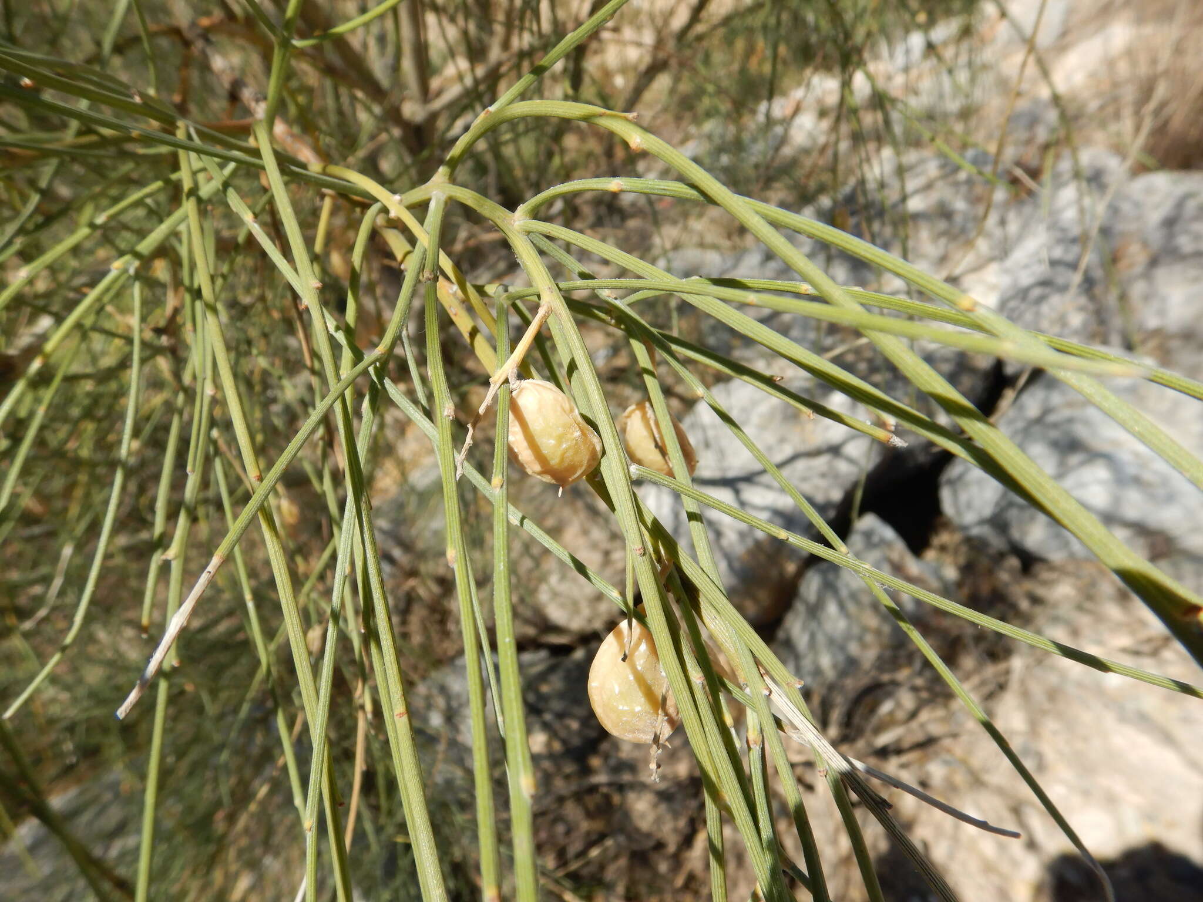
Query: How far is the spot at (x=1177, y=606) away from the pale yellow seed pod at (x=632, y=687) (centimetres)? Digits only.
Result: 5.4
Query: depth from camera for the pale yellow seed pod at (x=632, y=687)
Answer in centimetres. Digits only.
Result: 9.0
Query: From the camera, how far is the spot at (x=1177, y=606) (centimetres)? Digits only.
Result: 5.2
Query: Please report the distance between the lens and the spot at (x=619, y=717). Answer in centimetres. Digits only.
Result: 9.1
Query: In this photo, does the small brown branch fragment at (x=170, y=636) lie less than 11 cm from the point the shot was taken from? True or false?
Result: True
